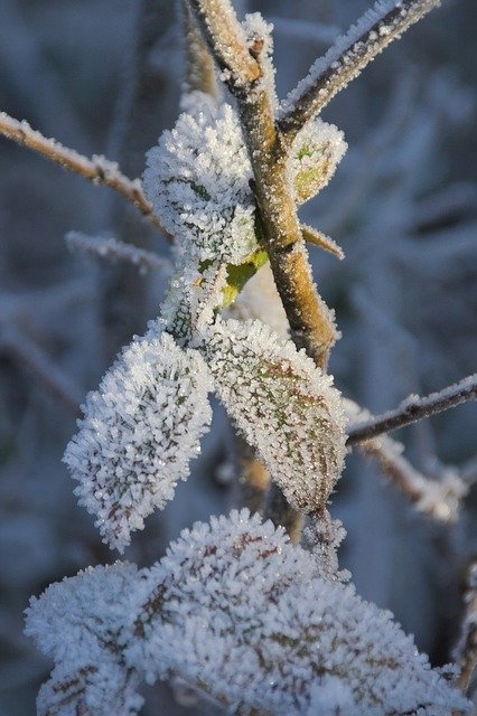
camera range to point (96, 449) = 22.2 cm
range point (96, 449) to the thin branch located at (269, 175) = 6.0 cm
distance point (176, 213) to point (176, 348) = 2.7 cm
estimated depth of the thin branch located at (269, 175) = 21.8 cm
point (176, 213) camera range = 23.1 cm
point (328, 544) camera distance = 24.1 cm
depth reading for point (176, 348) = 22.4 cm
